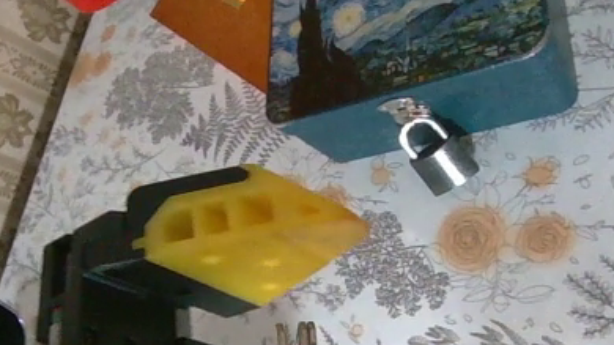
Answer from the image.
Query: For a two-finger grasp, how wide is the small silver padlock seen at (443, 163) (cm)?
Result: roughly 2.9 cm
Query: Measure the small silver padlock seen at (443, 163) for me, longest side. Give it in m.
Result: roughly 0.049 m
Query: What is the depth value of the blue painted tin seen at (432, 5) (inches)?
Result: roughly 13.5 in
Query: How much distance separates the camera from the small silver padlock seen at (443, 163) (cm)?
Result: roughly 36.4 cm
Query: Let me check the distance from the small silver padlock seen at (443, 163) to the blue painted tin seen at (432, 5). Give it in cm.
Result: roughly 9.1 cm
